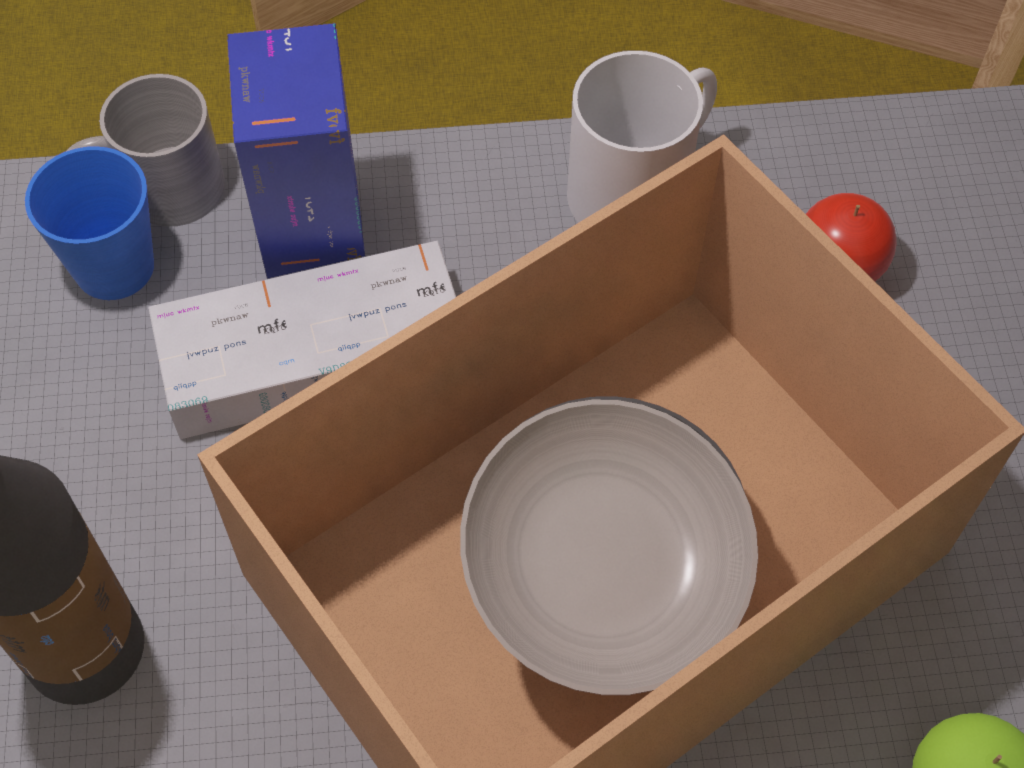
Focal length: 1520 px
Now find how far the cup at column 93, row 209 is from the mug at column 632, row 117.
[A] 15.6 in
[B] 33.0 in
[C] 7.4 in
[A]
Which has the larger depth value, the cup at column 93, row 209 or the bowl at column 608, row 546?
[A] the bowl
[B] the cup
[B]
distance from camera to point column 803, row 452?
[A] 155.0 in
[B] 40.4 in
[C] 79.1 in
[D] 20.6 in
[B]
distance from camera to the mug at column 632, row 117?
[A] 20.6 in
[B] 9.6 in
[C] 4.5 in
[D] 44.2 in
[D]
